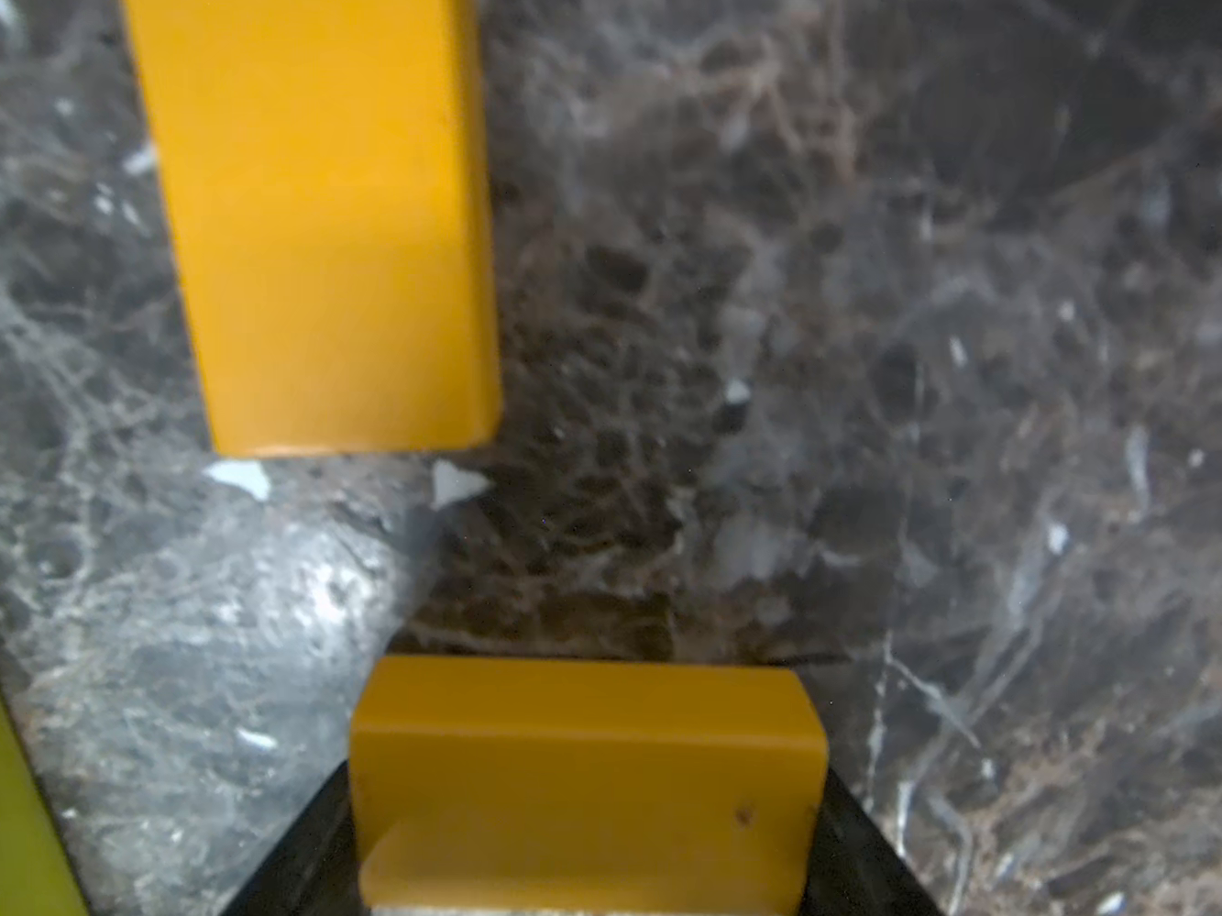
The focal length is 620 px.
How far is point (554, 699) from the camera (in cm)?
8.2
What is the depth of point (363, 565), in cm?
8.6
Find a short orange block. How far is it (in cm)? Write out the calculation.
Pixel: (584, 739)
Endpoints: (353, 780), (822, 792)
Size in pixels = √((822 - 353)² + (792 - 780)²) = 469 px
Real size ≈ 6.0 cm
Depth = focal length · real size / size in pixels = 620 · 6.0 / 469 = 7.9 cm
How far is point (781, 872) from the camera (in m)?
0.08
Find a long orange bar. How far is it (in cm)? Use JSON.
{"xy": [312, 150], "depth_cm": 5.7}
